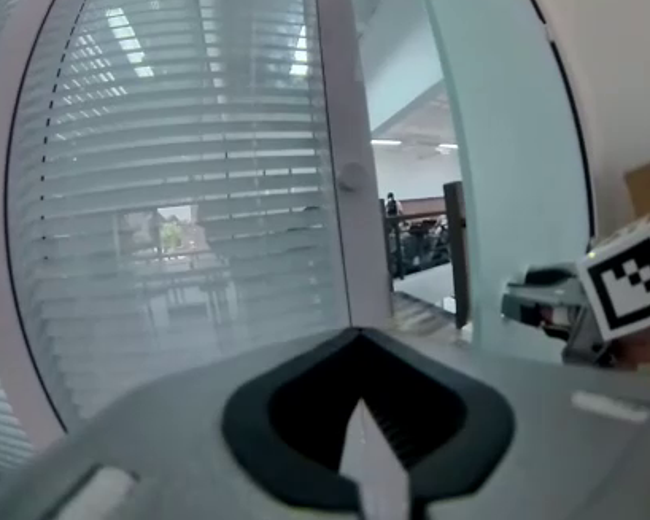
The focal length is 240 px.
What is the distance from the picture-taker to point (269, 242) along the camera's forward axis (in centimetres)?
24.0

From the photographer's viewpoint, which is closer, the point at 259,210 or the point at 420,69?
the point at 259,210

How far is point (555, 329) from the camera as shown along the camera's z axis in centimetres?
15.3

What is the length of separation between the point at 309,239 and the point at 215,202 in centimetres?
10.1

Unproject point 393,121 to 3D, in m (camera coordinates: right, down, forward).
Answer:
(0.685, -1.385, 2.075)

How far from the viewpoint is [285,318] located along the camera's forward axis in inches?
10.08

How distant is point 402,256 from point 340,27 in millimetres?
3025

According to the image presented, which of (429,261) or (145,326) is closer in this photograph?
(145,326)

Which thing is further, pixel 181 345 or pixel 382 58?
pixel 382 58

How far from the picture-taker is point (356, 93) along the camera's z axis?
233 mm

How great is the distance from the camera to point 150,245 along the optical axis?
20.6cm

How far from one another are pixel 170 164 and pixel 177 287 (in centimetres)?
11.8

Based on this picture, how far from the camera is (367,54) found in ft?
6.553

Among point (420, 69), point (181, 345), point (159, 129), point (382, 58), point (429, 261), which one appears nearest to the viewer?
point (159, 129)

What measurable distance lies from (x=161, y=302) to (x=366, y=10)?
2994mm

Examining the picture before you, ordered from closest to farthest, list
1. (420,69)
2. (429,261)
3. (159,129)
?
(159,129) < (420,69) < (429,261)

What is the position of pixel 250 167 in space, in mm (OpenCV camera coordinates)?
(-77, -90, 223)

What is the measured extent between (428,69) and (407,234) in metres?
2.044

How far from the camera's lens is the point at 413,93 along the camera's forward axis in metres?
1.606

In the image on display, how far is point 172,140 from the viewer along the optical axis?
19.6cm

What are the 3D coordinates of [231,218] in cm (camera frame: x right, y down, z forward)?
(-9.2, -3.8, 22.6)

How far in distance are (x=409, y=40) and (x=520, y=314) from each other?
233.4 cm

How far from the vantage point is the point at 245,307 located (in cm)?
24.2
